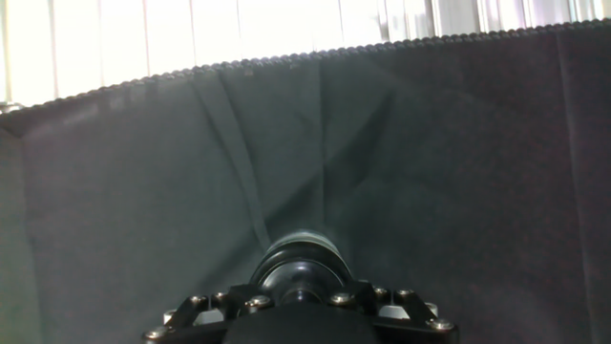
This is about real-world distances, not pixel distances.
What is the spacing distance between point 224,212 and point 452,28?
0.25m

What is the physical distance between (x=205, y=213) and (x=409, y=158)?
0.17 m

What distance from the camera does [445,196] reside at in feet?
1.17

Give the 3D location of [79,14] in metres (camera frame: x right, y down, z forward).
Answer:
(-0.193, -0.129, 0.365)

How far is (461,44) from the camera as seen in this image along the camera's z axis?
36.6cm

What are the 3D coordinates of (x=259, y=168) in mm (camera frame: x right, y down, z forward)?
(-41, 0, 356)

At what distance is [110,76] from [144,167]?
0.08m

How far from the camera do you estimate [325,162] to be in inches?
14.06

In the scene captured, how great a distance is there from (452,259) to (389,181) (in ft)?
0.27

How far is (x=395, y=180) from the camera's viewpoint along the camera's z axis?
0.36 metres

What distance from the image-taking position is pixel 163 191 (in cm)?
35.4

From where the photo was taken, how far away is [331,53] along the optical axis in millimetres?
363

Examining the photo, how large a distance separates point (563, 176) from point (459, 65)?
0.13 m

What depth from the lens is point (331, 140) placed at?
0.36m

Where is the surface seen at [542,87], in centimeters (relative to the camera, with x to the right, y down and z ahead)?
(19.7, -6.8, 36.4)

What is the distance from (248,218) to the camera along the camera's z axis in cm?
35.3

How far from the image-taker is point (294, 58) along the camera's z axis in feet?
1.19
